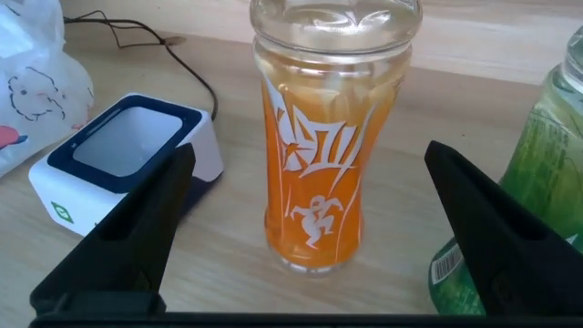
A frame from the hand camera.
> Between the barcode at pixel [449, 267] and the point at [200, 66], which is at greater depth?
the point at [200, 66]
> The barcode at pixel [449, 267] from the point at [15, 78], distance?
0.406 m
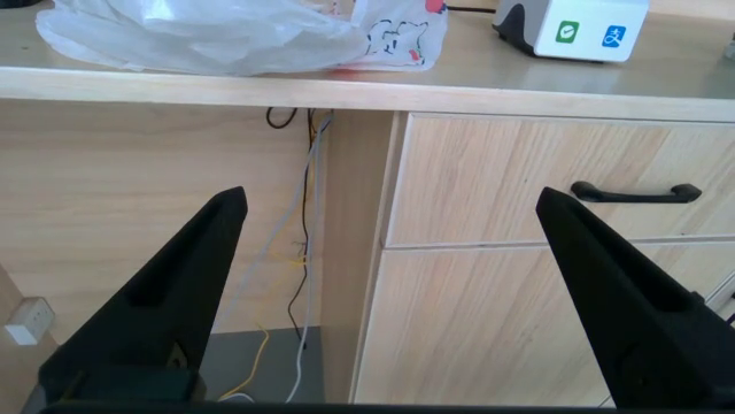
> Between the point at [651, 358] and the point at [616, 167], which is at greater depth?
the point at [616, 167]
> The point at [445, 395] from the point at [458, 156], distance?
0.396 m
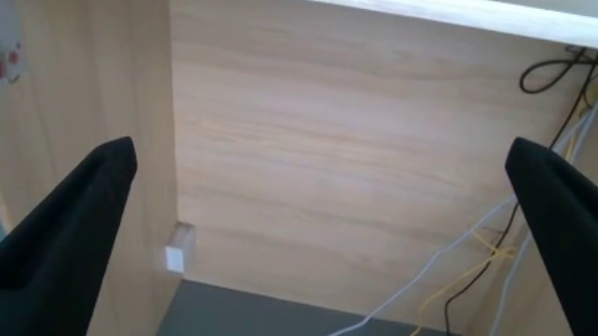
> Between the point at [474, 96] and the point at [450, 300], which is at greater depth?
the point at [450, 300]
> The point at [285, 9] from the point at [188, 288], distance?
0.726 m
